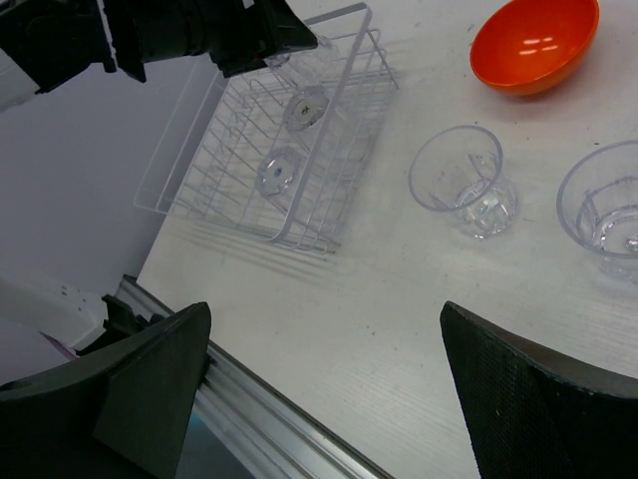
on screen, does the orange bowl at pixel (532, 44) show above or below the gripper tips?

Above

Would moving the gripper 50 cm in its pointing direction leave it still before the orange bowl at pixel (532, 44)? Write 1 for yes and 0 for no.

0

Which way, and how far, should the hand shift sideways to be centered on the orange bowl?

Right 21.4 cm

